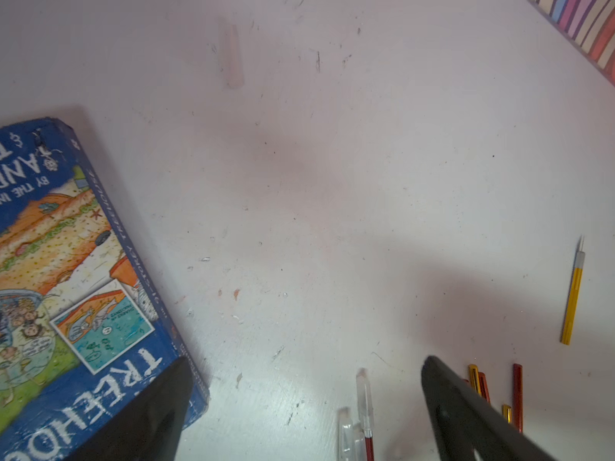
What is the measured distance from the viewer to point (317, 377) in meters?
0.225

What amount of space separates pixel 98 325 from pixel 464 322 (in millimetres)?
323

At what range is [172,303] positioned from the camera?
0.612 ft

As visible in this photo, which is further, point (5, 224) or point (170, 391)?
point (5, 224)

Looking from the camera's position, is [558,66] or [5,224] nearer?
[5,224]

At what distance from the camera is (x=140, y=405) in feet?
0.231

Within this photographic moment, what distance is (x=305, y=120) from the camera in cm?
22.0

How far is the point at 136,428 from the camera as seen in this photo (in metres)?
0.066

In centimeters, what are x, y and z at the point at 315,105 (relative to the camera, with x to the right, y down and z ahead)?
(0.7, -10.2, 22.3)

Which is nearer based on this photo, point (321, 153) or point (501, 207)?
point (321, 153)

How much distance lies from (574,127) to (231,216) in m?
0.457

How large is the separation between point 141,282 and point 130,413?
0.365 feet

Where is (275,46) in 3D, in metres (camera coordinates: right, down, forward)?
(-0.027, -0.143, 0.211)

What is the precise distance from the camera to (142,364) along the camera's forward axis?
15.9cm

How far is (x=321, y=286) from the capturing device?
22.6cm

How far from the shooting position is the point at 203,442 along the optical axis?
0.640ft

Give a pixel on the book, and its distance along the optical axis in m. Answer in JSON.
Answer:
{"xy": [35, 279], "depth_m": 0.140}

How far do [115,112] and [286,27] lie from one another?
0.147 meters
